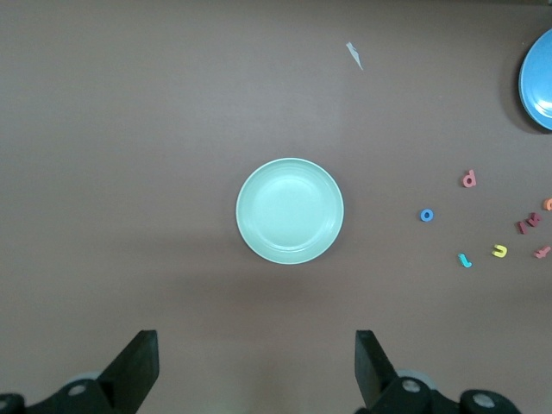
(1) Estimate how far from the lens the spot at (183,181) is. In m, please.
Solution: 0.617 m or so.
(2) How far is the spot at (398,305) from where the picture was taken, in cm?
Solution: I'd say 68.2 cm.
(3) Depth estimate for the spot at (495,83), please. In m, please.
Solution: 0.636 m or so.
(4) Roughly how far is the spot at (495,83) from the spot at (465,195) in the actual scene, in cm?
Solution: Straight line: 22.0 cm.
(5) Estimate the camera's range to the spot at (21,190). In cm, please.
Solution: 59.8 cm from the camera.
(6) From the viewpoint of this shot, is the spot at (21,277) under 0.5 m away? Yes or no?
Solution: no
